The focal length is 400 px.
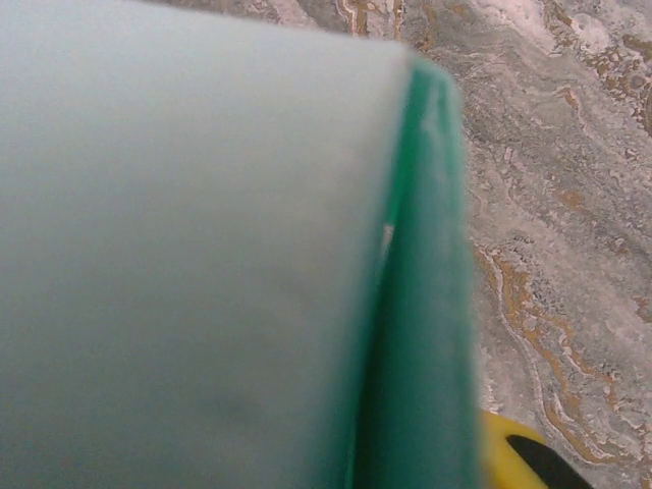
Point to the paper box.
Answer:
[204,266]

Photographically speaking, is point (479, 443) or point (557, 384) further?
point (557, 384)

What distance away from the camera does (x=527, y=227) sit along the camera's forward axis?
0.15m

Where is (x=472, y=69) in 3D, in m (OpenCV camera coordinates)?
(0.055, -0.067, 0.151)

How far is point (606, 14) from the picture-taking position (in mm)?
154

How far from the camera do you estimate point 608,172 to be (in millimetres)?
150

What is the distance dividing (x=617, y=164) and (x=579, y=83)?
0.114 ft

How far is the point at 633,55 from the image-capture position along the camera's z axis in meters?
0.15

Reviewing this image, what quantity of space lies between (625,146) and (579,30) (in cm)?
4.9

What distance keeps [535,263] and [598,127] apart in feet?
0.19

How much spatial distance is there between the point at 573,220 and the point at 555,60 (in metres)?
0.06

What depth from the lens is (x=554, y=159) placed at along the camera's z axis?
15.0 centimetres

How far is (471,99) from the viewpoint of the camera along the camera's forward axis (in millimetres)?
150

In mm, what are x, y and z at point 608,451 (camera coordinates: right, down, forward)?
(103, 76, 145)

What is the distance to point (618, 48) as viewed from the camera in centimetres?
15.3

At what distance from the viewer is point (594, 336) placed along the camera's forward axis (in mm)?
147

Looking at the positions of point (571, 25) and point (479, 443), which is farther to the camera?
point (571, 25)
